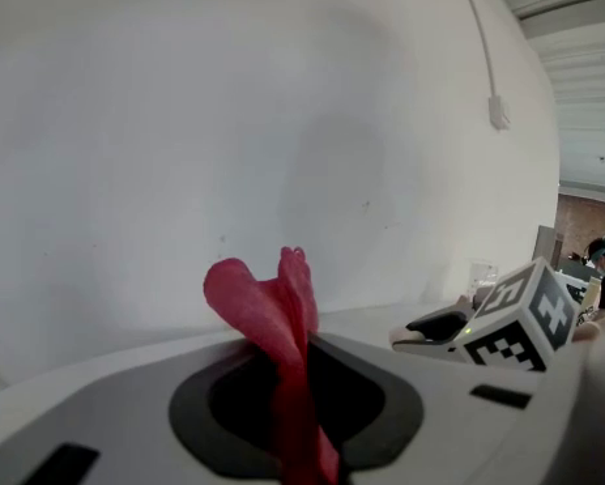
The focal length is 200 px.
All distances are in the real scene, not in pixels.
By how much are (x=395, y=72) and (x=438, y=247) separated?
40.0 cm

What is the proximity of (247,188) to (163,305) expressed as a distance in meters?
0.229

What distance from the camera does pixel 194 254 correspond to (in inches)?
10.50

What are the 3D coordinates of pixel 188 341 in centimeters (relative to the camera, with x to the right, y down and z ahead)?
(-19.1, 17.2, 28.5)

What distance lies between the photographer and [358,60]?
0.891 ft

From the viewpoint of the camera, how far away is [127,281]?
239 mm

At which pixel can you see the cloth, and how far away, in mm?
(284, 337), 92 mm

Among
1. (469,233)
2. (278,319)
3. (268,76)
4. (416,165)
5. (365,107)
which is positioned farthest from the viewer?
(469,233)

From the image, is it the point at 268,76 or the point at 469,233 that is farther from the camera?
the point at 469,233

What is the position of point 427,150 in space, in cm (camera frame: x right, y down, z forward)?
(27.0, -19.3, 36.4)

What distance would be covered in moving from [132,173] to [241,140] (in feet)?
0.537

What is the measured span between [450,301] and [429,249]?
9.51 inches

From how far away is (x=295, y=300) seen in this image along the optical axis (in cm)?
10.3

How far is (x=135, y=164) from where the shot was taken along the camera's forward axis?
8.26 inches

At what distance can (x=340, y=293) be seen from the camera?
36.8 centimetres

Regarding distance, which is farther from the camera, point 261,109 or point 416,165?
point 416,165

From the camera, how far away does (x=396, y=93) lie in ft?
1.017

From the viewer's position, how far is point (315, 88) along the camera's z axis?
10.44 inches
